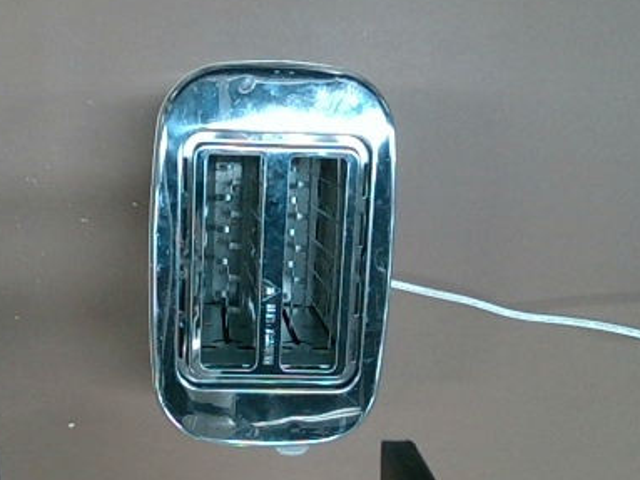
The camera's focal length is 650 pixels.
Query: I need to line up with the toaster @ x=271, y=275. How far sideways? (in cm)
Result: Right by 3.9 cm.
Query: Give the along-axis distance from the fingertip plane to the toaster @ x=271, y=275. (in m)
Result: About 0.260 m.
